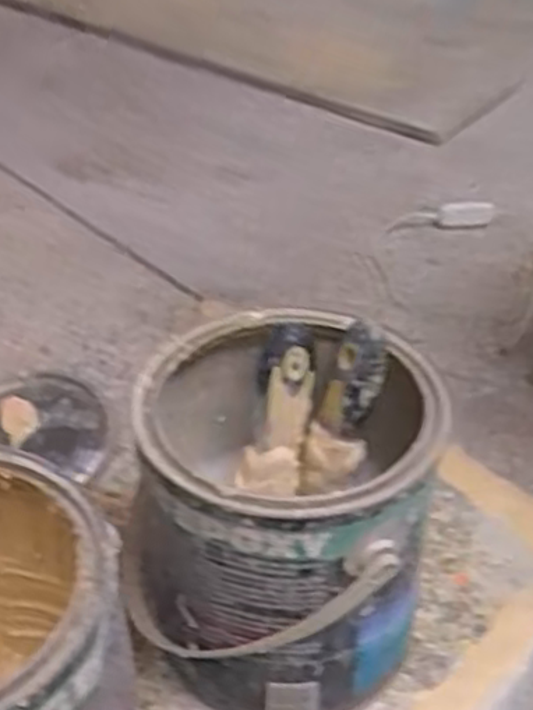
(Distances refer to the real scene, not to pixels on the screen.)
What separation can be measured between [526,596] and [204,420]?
0.257m

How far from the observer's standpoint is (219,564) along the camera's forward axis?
1.488 feet

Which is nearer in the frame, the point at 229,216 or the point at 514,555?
the point at 514,555

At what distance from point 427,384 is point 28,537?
0.229 m

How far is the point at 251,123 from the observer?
50.80 inches

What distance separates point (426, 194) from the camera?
1.112 m

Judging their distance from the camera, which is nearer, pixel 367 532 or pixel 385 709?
pixel 367 532

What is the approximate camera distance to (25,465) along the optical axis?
0.445 m

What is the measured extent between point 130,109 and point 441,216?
47.4 centimetres

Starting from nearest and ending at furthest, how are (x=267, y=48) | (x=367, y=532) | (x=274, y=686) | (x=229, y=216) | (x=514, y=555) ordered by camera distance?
(x=367, y=532) → (x=274, y=686) → (x=514, y=555) → (x=229, y=216) → (x=267, y=48)

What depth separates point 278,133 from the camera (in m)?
1.263

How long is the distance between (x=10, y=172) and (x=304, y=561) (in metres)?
0.847

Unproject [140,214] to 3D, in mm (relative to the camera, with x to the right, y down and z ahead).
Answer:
(-136, -147, 1036)

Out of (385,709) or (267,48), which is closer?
(385,709)

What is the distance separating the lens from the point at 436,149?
1.195 meters

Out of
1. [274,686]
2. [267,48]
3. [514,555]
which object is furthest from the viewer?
[267,48]

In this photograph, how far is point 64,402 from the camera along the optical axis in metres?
0.754

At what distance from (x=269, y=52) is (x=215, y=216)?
45.0 cm

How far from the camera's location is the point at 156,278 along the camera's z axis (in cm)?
94.2

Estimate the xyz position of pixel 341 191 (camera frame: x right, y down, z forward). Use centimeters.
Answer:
(8.4, -17.9, 107.9)

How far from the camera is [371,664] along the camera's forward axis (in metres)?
0.525

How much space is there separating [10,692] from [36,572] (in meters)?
0.165

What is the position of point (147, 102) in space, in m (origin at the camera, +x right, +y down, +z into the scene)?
(-0.156, -0.325, 1.289)
